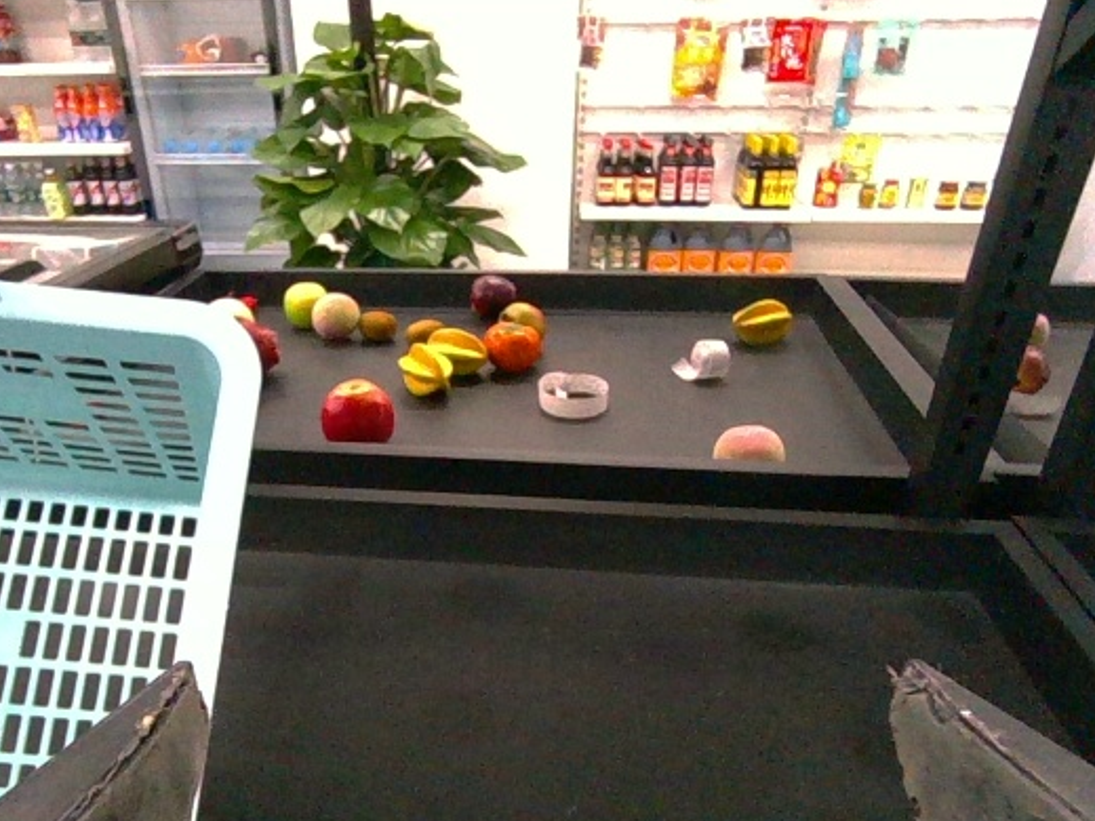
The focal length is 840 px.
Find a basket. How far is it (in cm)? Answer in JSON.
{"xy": [20, 457], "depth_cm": 47.9}
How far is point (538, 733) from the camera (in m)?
0.65
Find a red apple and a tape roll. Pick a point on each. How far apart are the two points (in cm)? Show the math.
Red apple: at (356, 411), depth ≈ 105.3 cm
Tape roll: at (571, 394), depth ≈ 117.4 cm
Difference in the image plane ≈ 28.7 cm
Depth difference = 117.4 - 105.3 = 12.1 cm
Straight-line distance = sqrt(difference in the image plane^2 + depth difference^2) = sqrt(28.7^2 + 12.1^2) = 31.1 cm
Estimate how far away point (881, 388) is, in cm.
110.4
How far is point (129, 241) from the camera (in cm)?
140.3
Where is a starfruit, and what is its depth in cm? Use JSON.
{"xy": [426, 369], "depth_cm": 121.3}
